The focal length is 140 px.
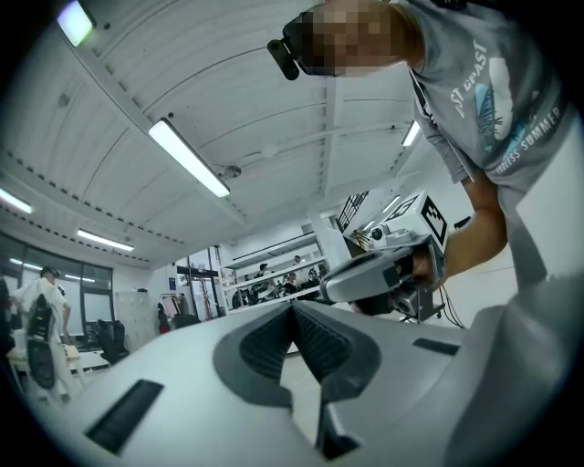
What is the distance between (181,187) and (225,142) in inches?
41.73

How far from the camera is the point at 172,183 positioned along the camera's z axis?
5.462 feet

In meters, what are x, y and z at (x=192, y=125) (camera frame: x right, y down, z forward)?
(-1.110, -1.215, 1.111)

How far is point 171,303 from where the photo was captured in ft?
11.217

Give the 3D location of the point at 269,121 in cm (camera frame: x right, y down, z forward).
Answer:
(-29.5, -149.0, 153.3)

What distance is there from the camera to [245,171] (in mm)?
2219

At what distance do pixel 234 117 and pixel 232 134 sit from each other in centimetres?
24.8

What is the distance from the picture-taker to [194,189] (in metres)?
2.023

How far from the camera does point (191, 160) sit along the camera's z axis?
1.197 meters

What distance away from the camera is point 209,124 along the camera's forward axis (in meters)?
1.211

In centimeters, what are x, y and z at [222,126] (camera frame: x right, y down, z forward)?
(-84.1, -129.5, 131.4)

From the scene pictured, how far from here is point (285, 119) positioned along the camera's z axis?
1.592 meters

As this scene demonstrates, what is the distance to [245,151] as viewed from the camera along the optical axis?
1864 mm

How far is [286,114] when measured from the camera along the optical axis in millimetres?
1510
